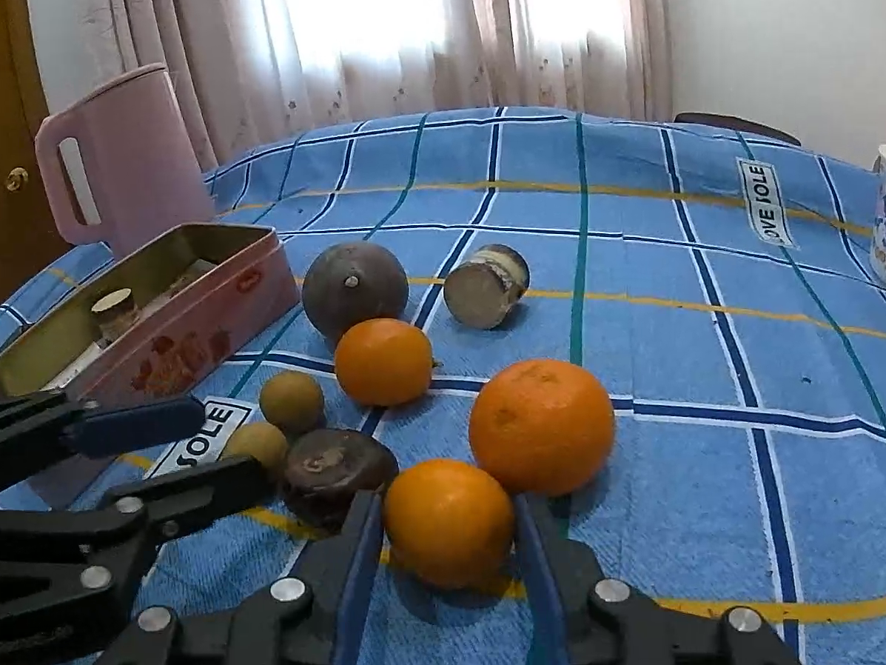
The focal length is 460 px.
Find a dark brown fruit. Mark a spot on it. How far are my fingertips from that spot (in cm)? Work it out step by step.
Where the fingertips would meet: pixel (448, 510), depth ≈ 12.9 cm
Dark brown fruit: pixel (330, 465), depth ≈ 13.7 cm
Ahead = object depth − fingertip depth = 13.7 − 12.9 = 0.8 cm
Right of the fingertips ≈ -3.7 cm
Down from the fingertips ≈ -1.2 cm
Total distance = √(ahead² + right² + down²) = √(0.8² + (-3.7)² + (-1.2)²) = 4.0 cm
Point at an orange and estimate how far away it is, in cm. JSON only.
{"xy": [540, 422], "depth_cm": 12.7}
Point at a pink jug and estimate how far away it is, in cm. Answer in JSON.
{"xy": [141, 164], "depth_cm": 36.5}
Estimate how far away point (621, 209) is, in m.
0.304
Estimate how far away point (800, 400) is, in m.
0.148
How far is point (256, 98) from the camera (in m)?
0.889
